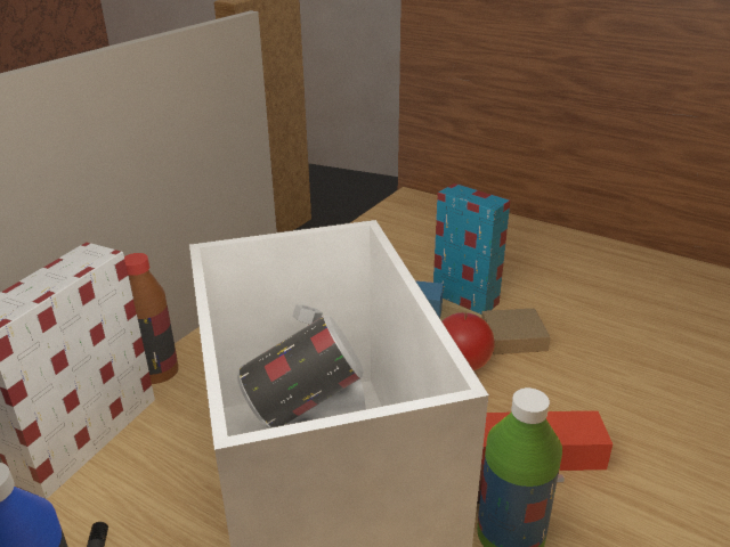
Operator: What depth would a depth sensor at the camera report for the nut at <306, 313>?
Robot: 0.719 meters.
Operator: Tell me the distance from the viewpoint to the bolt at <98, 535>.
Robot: 0.651 meters.
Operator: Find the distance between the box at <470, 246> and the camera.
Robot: 0.953 meters.
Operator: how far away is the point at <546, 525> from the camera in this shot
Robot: 0.637 meters.
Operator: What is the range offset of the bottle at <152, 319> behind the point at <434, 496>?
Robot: 0.267 meters.
